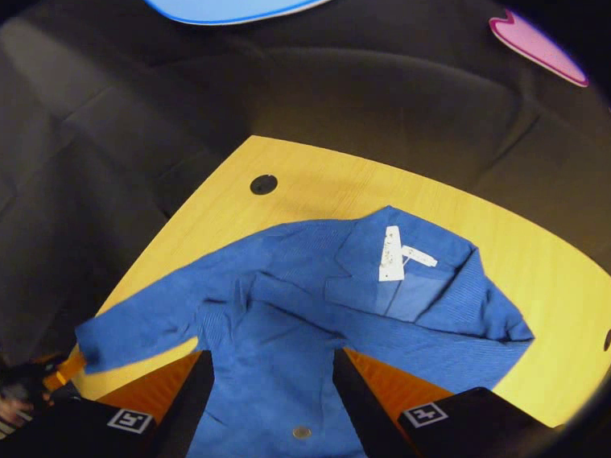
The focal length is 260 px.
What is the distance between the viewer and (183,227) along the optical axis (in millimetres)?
461

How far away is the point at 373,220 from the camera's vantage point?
1.259 feet

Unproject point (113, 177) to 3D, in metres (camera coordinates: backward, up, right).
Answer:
(-0.510, 0.163, -0.475)

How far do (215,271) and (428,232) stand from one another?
333 mm

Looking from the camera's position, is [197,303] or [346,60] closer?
[346,60]

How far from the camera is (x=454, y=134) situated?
30.2 centimetres

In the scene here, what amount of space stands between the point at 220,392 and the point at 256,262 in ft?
0.741

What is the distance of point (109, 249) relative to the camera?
0.628m

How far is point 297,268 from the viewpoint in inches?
14.34

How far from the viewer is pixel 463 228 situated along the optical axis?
362 mm

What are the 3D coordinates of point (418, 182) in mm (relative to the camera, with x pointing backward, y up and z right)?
(-427, 96, 204)

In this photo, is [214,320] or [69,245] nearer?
[214,320]

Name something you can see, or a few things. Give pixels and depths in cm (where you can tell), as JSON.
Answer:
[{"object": "white tag", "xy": [392, 253], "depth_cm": 35.1}, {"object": "yellow bench", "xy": [551, 307]}, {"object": "blue garment", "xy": [293, 339], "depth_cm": 30.1}]

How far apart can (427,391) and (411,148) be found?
1.305ft

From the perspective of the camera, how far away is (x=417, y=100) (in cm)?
28.1

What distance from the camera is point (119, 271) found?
0.692m

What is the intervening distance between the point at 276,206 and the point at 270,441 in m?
0.414
